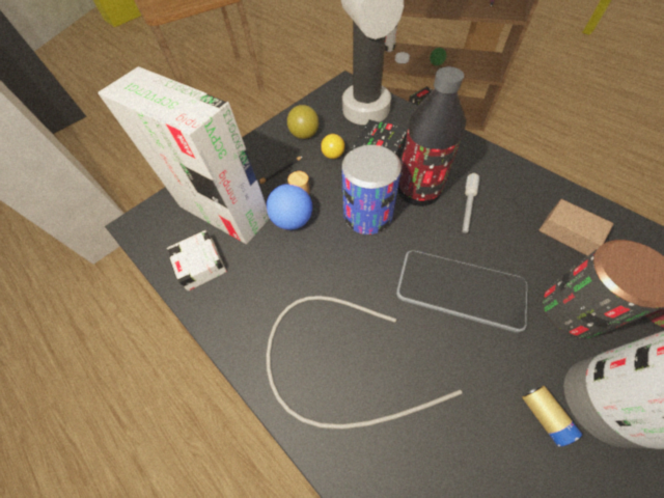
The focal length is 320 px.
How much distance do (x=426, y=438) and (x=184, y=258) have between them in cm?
37.2

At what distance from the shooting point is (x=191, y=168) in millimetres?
373

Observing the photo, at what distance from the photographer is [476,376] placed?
0.371 m

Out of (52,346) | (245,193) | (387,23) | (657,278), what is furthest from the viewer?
(52,346)

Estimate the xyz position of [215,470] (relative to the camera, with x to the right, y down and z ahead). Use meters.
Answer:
(-0.323, 0.613, 0.886)

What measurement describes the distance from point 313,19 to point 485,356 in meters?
2.515

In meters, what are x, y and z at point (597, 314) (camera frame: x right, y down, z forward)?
(0.277, 0.069, 0.335)

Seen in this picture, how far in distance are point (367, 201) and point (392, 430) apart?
26.5 cm

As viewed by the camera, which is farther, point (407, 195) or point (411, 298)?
point (407, 195)

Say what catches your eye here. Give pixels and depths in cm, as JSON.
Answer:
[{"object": "box", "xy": [576, 227], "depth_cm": 43.3}, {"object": "can", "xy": [607, 289], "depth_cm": 30.9}, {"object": "phone", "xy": [464, 291], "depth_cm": 41.7}]

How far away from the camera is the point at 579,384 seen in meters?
0.335

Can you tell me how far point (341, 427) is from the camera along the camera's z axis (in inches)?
13.67

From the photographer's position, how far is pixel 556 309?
0.380 metres

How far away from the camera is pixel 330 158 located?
554mm

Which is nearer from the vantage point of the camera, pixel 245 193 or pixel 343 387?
pixel 343 387

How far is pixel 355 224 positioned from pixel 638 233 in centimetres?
40.3

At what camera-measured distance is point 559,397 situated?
355 millimetres

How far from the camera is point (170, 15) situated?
1.337 meters
